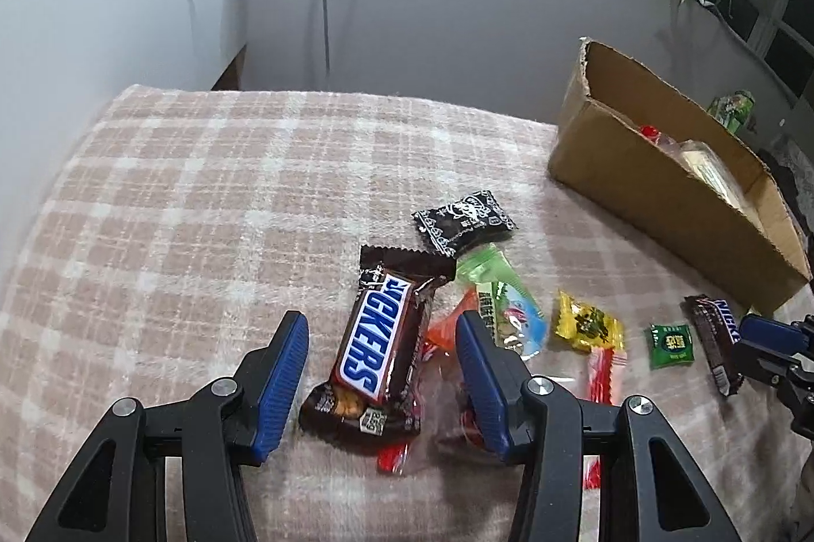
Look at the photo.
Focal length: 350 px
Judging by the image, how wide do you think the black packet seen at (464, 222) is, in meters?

Around 0.024 m across.

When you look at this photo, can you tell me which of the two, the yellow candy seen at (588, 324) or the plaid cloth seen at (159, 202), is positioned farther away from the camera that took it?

The plaid cloth, by depth.

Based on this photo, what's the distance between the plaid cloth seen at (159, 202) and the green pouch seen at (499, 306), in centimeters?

approx 17.0 cm

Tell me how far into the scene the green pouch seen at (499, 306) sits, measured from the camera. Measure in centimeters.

The depth is 13.3 cm.

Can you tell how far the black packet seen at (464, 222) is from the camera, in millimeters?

164 mm or so.

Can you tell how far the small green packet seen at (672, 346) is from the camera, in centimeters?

Its depth is about 13.6 cm.

